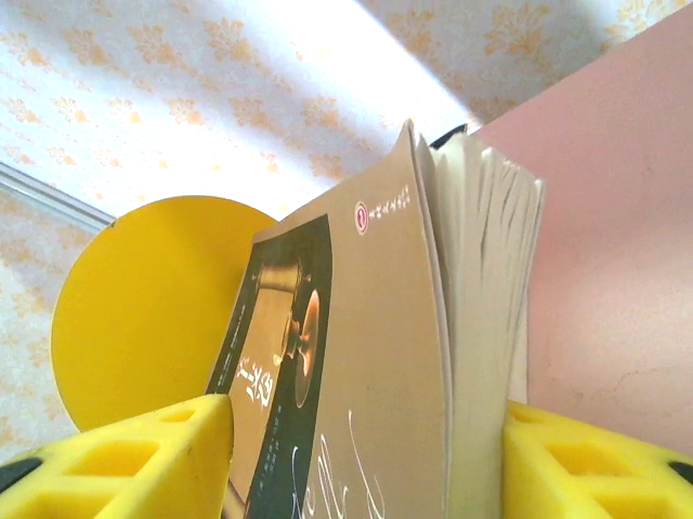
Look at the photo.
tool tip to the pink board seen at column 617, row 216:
0.114 metres
